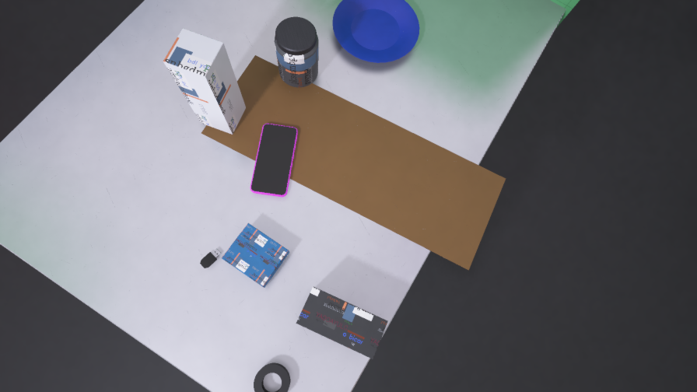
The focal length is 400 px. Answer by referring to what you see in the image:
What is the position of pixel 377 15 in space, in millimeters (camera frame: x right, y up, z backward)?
(65, 399, -876)

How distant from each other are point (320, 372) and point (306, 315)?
0.120 m

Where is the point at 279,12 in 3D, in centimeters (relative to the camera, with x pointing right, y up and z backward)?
(-15.0, 40.0, -86.3)

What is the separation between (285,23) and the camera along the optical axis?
28.13 inches

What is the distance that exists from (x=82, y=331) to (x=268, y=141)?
106.9cm

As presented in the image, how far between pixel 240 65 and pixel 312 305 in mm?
511

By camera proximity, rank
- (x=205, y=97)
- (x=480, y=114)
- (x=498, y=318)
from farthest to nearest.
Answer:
1. (x=498, y=318)
2. (x=480, y=114)
3. (x=205, y=97)

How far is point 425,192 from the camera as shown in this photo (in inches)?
30.38

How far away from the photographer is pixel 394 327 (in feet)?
4.575

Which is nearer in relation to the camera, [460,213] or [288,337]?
[288,337]

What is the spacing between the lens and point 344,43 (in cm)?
83.6

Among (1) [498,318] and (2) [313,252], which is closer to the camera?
(2) [313,252]

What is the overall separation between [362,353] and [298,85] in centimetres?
52.0

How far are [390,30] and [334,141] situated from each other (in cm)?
29.3

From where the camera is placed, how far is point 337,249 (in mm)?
728

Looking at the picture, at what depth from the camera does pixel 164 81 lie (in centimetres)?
79.6

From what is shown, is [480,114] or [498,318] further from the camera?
[498,318]

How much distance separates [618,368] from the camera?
1415mm

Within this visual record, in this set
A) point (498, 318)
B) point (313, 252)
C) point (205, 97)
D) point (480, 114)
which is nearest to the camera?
point (205, 97)

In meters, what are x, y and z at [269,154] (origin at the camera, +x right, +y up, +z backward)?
(-0.152, 0.080, -0.760)

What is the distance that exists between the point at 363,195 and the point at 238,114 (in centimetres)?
28.9

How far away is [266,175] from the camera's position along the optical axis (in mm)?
748

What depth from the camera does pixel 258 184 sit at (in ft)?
2.433
